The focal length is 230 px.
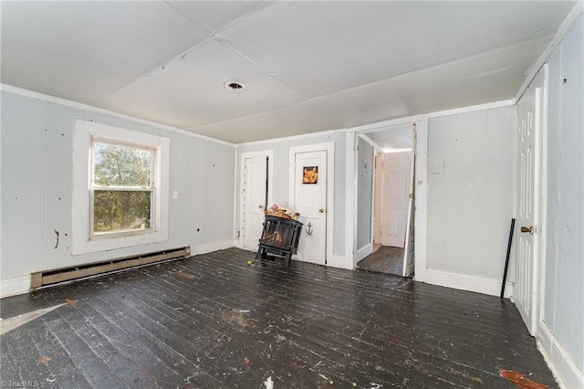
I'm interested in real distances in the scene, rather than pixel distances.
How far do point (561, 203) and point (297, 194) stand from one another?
3472mm

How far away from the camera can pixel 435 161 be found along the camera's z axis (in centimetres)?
333

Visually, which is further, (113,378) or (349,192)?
(349,192)

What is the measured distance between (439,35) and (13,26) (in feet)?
10.0

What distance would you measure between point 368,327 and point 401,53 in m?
2.39

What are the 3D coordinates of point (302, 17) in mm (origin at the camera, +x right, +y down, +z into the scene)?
(68, -1148, 1524)

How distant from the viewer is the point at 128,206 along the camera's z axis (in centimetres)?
376

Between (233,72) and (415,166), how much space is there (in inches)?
110

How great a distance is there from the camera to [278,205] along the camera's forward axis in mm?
4773

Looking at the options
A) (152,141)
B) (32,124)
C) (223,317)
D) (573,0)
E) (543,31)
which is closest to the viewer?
(573,0)

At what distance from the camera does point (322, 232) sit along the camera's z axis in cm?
432

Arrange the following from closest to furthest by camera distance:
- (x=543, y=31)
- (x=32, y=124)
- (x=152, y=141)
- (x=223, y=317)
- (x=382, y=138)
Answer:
1. (x=543, y=31)
2. (x=223, y=317)
3. (x=32, y=124)
4. (x=152, y=141)
5. (x=382, y=138)

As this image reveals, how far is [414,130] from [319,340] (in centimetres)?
307

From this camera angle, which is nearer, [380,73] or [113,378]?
[113,378]

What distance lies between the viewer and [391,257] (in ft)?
15.4

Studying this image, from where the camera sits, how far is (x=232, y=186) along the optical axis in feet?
17.8

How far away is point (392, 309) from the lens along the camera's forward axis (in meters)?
2.54

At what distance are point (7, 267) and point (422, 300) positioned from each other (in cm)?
480

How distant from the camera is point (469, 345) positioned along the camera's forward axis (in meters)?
1.92

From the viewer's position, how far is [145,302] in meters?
2.59

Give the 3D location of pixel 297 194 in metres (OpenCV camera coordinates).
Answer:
(0.10, -0.01, 4.63)

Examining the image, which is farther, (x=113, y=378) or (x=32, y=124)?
(x=32, y=124)

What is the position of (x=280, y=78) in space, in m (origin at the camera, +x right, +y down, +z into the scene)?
(-0.11, -1.15, 2.33)
